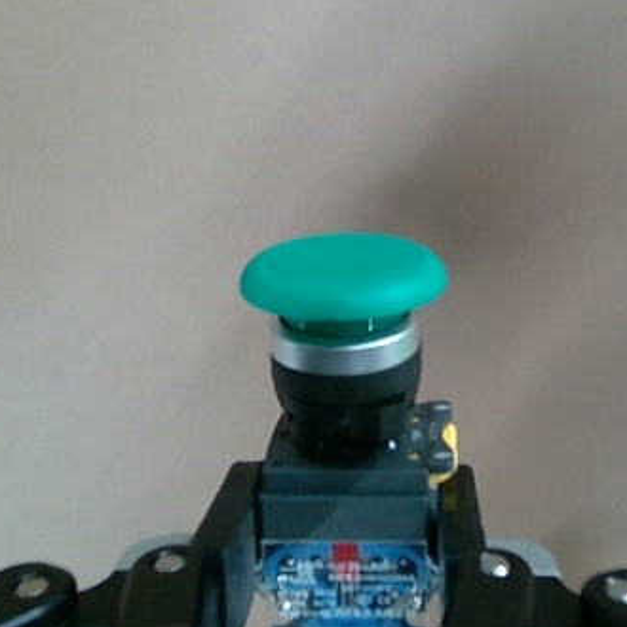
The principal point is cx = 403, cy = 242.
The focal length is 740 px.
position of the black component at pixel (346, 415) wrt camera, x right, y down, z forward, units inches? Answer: (-0.4, 1.2, 5.2)
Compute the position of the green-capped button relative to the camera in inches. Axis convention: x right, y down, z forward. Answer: (-0.5, 0.3, 5.2)
